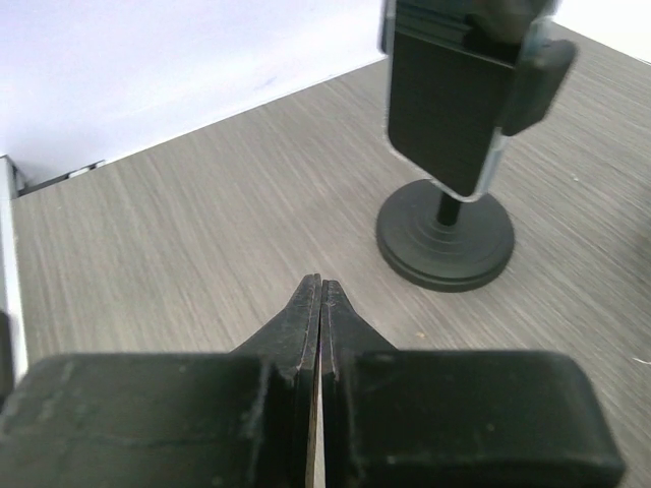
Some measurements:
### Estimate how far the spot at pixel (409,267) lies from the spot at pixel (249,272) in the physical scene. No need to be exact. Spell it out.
one hundred twenty-eight millimetres

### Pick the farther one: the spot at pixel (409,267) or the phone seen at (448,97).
the spot at pixel (409,267)

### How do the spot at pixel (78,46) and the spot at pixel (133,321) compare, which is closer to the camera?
the spot at pixel (133,321)

